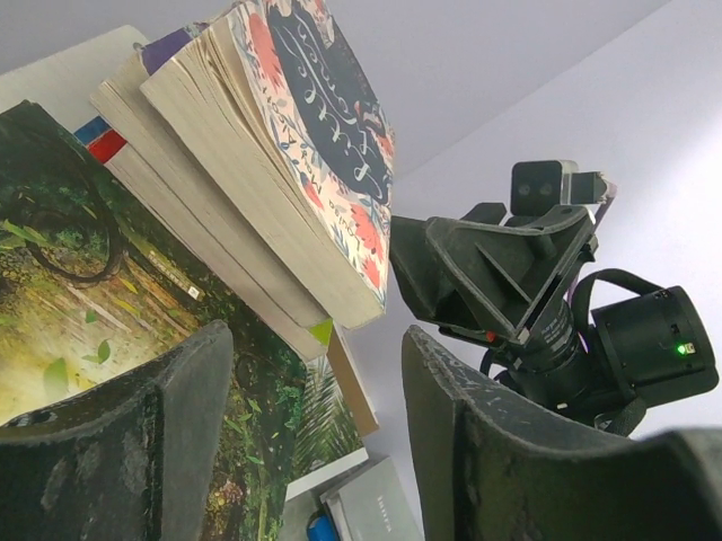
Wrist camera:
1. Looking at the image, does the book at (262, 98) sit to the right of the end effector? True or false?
false
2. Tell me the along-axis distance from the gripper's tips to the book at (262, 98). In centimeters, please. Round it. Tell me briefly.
Still 7cm.
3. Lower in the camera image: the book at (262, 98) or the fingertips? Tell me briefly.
In the camera image, the fingertips appear lower than the book at (262, 98).
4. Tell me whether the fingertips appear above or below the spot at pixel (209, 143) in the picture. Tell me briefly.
The fingertips appear below the spot at pixel (209, 143) in the picture.
